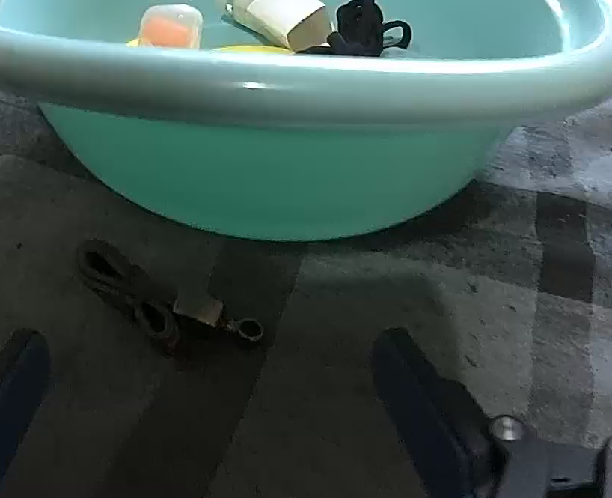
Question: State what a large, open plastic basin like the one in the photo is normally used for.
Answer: It is normally used for holding water or items, such as when washing things.

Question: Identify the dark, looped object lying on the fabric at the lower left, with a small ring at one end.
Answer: It is a bundled dark cord or strap with a small ring at its end.

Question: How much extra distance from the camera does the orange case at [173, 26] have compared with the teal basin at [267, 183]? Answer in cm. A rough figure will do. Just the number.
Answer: 7

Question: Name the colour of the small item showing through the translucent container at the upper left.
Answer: Orange

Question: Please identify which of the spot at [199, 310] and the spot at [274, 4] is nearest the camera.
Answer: spot at [199, 310]

